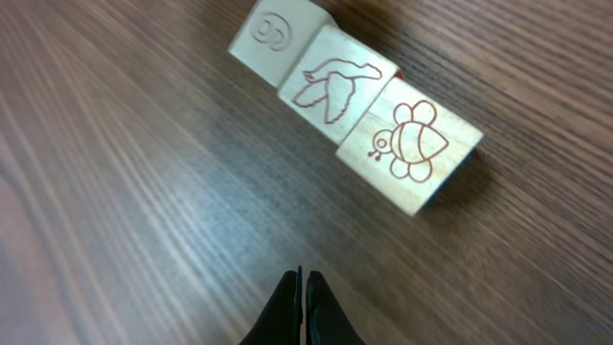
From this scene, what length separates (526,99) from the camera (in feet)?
0.34

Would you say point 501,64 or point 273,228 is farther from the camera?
point 273,228

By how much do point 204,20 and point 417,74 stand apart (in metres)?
0.11

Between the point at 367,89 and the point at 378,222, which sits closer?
the point at 367,89

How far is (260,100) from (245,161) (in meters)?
0.03

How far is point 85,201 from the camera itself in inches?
7.66

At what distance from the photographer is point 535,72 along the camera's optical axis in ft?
0.33

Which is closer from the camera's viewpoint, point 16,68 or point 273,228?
point 273,228

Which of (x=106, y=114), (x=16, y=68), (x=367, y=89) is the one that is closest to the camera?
(x=367, y=89)

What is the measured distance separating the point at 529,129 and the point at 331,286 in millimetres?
91

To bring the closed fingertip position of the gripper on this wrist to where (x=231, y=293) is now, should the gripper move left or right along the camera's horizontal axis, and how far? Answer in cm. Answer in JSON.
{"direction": "left", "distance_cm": 3.4}

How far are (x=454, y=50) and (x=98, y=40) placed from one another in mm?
209

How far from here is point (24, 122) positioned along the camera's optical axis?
9.01 inches

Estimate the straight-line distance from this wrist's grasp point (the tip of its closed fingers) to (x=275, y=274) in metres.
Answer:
0.04

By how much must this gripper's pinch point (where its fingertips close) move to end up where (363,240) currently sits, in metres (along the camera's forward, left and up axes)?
(0.027, -0.024, 0.008)

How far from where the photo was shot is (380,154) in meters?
0.09

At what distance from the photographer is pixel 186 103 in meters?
0.16

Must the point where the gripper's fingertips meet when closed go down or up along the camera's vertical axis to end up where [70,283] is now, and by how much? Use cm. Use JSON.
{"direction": "down", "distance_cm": 3.7}

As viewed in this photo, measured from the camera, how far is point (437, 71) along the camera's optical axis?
114mm

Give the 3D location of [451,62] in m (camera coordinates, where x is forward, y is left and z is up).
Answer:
(0.112, -0.054, 0.039)

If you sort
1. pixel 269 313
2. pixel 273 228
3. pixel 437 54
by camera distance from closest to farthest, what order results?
1. pixel 269 313
2. pixel 437 54
3. pixel 273 228

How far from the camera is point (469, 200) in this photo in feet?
0.35

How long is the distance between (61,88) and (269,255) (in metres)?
0.19

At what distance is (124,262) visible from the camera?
0.18 m

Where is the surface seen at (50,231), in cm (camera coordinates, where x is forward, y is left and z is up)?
(20.9, 17.2, -4.1)

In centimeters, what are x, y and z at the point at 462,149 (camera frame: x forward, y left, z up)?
(8.3, -4.2, 0.6)

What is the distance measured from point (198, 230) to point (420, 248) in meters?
0.10
